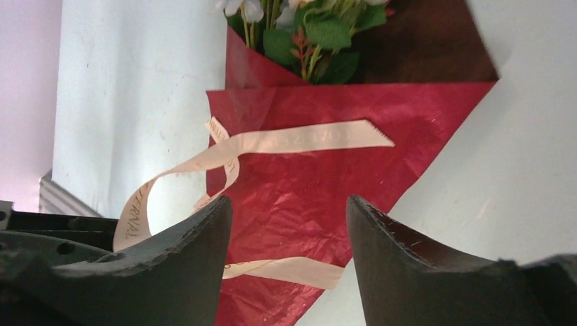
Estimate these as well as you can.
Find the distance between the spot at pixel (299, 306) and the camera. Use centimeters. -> 34.2
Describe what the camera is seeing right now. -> A bunch of flowers in wrapping paper lies on a pale surface, with ribbon across the wrapping and dark gripper fingers in the foreground.
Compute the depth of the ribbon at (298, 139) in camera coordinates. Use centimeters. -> 30.8
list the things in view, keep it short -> Flowers, leaves, wrapping paper, ribbon, gripper fingers, pale surface
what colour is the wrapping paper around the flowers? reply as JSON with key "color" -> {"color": "red"}
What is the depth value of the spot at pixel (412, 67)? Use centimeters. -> 29.2
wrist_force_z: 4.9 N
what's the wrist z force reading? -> The wrist z force reads 4.9 N.
